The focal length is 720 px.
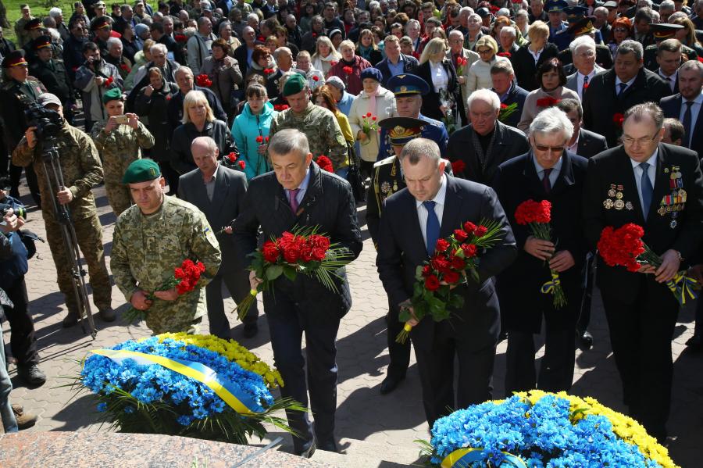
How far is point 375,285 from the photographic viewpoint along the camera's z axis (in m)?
8.72

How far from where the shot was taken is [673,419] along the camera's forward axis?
5562mm

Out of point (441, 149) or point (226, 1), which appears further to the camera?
point (226, 1)

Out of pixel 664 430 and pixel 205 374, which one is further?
pixel 664 430

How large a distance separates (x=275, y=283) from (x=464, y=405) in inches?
61.8

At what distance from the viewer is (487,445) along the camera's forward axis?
3025 mm

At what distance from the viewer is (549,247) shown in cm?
529

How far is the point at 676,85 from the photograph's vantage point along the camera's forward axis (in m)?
9.01

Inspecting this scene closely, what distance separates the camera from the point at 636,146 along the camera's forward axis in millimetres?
5086

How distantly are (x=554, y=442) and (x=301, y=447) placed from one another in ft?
8.05

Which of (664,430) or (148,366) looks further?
(664,430)

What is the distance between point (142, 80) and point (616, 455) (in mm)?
10624

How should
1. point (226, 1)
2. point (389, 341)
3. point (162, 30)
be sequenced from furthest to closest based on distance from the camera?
point (226, 1) > point (162, 30) > point (389, 341)

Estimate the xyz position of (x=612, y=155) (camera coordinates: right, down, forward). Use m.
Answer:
(1.91, -0.57, 5.29)

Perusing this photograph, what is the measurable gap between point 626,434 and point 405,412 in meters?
2.92

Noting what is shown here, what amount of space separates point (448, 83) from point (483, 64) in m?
0.61

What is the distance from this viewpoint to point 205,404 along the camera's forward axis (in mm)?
3760

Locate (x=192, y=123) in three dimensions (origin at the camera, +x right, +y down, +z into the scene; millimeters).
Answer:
(-1908, -1331, 8672)

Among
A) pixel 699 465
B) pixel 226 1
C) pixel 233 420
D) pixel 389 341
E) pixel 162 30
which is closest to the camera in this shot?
pixel 233 420

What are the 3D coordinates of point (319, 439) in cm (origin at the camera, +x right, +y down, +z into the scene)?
(-23, 151, 530)

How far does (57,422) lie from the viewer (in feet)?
20.2

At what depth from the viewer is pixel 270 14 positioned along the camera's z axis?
2081cm

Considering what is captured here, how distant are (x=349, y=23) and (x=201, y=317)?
1518 centimetres
